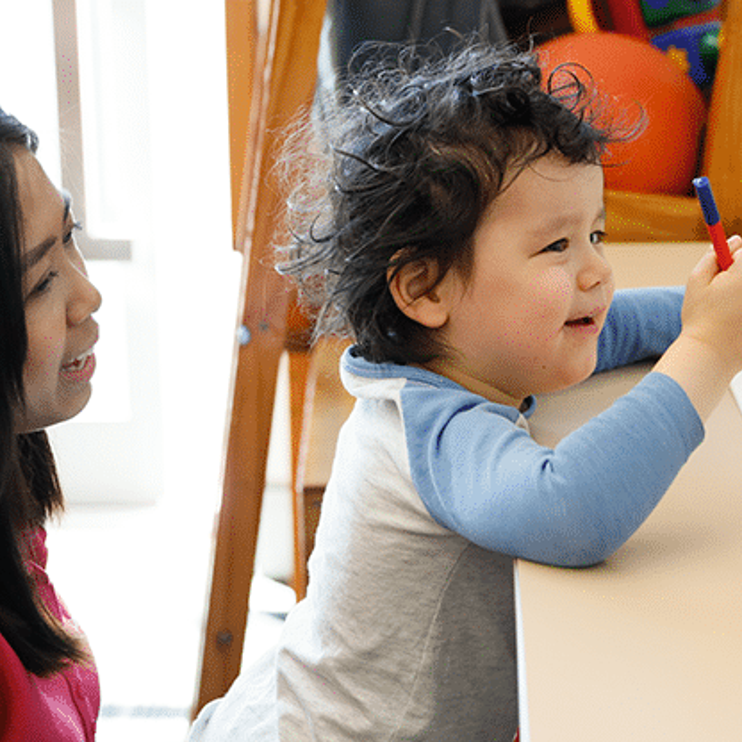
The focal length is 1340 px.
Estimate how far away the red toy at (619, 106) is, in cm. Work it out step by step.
Edges: (591, 31), (684, 195)
Real size ≈ 20.9 cm
Size in pixels = √((684 − 591)² + (195 − 31)²) = 189 px
Depth = focal length × real size ÷ size in pixels = 1340 × 20.9 ÷ 189 = 148.2 cm
